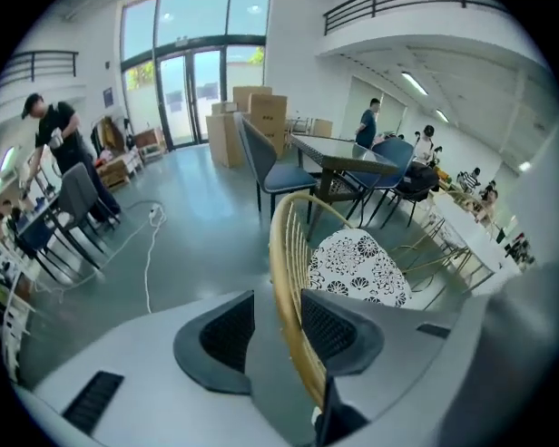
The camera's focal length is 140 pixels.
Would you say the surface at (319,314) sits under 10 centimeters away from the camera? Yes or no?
Yes.
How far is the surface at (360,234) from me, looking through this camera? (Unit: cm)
Maybe 41.2 centimeters.
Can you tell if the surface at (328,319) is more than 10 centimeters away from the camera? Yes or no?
No.
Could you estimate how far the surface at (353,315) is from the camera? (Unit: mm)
Around 51 millimeters.
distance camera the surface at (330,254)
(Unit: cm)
38.3 centimeters from the camera.
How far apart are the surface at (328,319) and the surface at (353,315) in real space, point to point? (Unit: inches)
Close to 0.6 inches.
